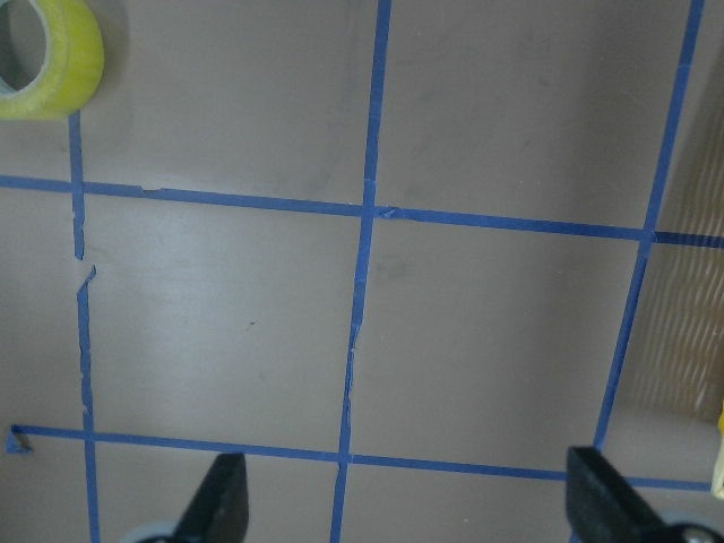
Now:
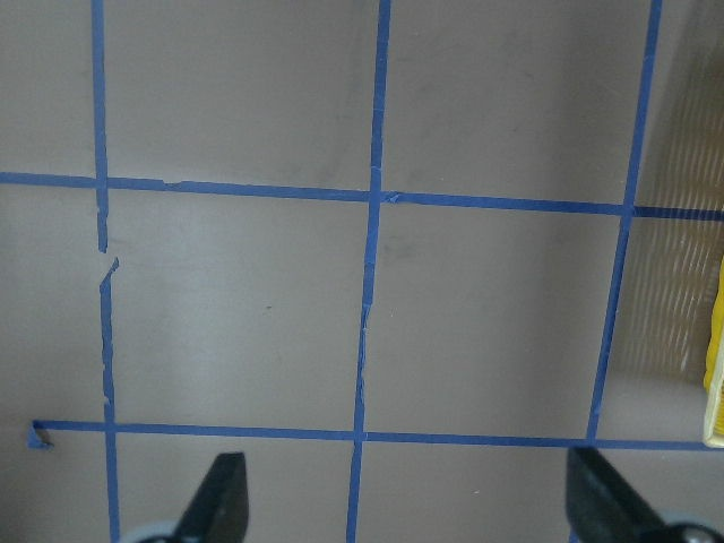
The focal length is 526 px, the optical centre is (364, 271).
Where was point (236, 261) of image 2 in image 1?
[219, 274]
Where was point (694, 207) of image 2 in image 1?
[722, 235]
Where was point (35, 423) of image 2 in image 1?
[14, 428]
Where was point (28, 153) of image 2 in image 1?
[1, 153]
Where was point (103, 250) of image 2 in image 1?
[80, 258]
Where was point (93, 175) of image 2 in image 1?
[68, 179]
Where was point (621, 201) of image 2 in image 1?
[641, 226]
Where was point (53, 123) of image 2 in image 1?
[26, 123]
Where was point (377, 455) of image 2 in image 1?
[362, 478]
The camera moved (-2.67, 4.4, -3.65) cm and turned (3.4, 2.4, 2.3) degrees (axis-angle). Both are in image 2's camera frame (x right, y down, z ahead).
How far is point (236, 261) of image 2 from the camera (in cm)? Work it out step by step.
Match in image 1: (219, 274)
Lens distortion: small
With the camera's turn undone = (219, 274) rotated by (-3.4, -2.4, -2.3) degrees = (195, 312)
Parallax in y = 312 - 261 = 51 px
Pixels from centre = 312 - 271 = 41 px
Depth = (focal length * move down - pixels from centre * move ahead) / parallax = (526 * 4.4 - 41 * (-3.65)) / 51 = (2314.4 - (-149.65)) / 51 = 2464.05 / 51 = 48.3 cm
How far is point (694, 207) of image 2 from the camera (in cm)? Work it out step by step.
Match in image 1: (722, 235)
Lens distortion: small
With the camera's turn undone = (722, 235) rotated by (-3.4, -2.4, -2.3) degrees = (689, 253)
Parallax in y = 253 - 207 = 46 px
Pixels from centre = 253 - 271 = -18 px
Depth = (focal length * move down - pixels from centre * move ahead) / parallax = (526 * 4.4 - (-18) * (-3.65)) / 46 = (2314.4 - 65.7) / 46 = 2248.7 / 46 = 48.9 cm
